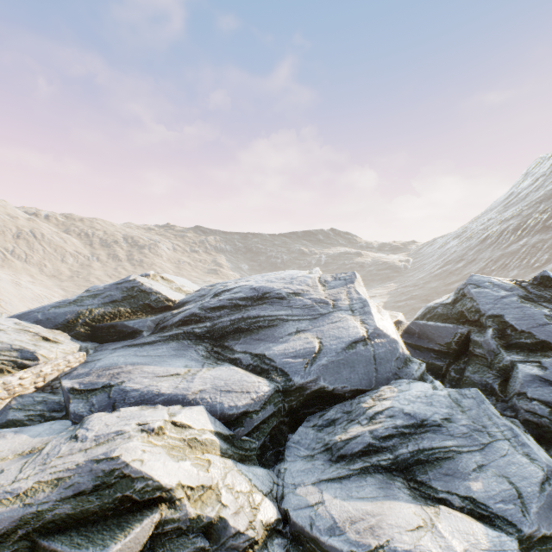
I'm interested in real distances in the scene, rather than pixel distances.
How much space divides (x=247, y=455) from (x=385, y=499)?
393 cm

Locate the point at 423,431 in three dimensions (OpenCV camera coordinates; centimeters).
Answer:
(409, 431, 764)

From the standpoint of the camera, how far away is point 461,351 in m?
13.3

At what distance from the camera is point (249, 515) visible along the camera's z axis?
618 cm

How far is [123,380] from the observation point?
10.1m

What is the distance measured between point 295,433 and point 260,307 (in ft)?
21.9

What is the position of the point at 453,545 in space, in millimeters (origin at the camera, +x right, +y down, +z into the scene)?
(3228, 4910, 5027)

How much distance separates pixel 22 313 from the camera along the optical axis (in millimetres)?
15289

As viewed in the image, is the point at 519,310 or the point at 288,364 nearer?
the point at 288,364

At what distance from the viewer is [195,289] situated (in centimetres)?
2602

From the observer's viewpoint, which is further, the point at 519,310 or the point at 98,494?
the point at 519,310

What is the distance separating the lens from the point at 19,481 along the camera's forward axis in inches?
206

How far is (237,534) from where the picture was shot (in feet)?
18.8

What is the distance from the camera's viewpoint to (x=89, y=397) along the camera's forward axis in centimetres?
960

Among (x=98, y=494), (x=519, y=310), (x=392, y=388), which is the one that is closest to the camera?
(x=98, y=494)

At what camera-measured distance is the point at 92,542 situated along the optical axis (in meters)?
4.59

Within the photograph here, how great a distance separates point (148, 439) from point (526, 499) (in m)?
8.05

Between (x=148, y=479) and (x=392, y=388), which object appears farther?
(x=392, y=388)

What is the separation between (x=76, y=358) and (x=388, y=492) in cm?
1356

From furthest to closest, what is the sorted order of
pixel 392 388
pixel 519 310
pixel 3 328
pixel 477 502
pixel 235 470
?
pixel 3 328 > pixel 519 310 > pixel 392 388 > pixel 235 470 > pixel 477 502

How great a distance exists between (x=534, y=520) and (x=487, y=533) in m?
0.98

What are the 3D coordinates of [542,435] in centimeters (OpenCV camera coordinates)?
(795, 476, 825)

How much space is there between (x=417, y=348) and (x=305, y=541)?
35.6 ft
